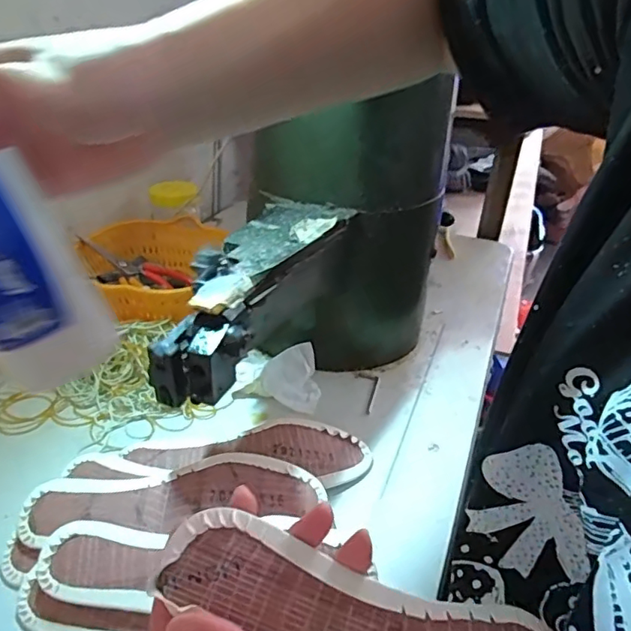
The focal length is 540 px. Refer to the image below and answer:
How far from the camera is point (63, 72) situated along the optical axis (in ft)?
0.743

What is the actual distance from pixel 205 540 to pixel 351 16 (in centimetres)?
28.9

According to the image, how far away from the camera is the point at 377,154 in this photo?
519 millimetres

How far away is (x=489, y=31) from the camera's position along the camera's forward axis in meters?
0.321

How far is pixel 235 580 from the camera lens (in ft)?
0.661

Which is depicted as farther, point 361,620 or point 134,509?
point 134,509

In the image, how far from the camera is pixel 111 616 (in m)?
0.325

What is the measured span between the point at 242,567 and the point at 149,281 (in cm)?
55.9

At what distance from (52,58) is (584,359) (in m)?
0.259

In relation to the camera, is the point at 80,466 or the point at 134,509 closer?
the point at 134,509

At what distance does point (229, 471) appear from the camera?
395mm

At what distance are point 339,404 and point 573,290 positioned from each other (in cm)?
34.0

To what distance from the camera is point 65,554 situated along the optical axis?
34.2 cm

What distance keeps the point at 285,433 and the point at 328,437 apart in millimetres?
41

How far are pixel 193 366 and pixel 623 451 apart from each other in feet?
0.816

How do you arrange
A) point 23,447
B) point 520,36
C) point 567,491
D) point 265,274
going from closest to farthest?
point 567,491, point 520,36, point 265,274, point 23,447

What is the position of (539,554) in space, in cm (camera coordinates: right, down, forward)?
(11.9, 13.0, 28.6)

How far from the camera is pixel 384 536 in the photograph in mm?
417

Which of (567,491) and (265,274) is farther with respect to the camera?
(265,274)

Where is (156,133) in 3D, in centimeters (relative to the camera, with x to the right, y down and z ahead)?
(-8.1, -8.8, 27.7)

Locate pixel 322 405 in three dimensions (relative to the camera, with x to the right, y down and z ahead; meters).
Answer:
(0.005, 0.098, 0.565)

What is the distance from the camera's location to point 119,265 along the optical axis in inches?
27.15

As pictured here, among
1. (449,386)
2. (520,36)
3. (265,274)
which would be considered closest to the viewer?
(520,36)
